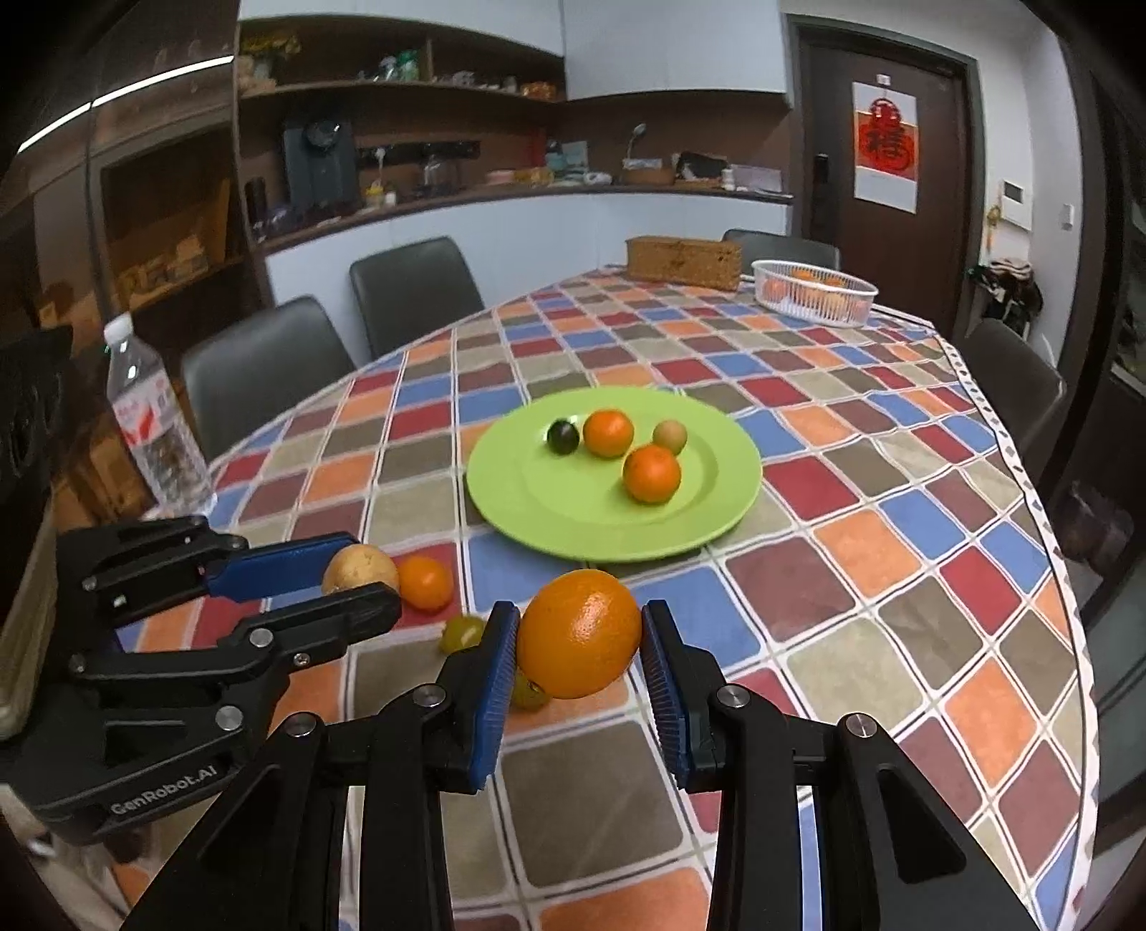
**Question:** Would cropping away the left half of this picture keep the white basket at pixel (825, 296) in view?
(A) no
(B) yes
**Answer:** B

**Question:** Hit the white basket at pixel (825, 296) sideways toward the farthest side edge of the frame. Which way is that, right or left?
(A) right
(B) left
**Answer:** B

